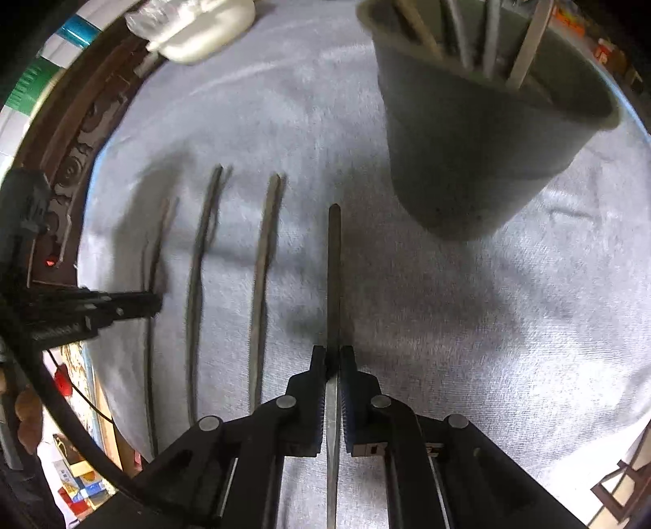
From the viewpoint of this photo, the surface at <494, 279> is 10.5 centimetres away.
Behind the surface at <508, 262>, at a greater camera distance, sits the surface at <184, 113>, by 8.5 centimetres.
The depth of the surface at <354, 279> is 12.4 centimetres.
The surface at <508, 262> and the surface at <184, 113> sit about 31.7 centimetres from each other.
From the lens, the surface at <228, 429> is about 6.8 centimetres away.
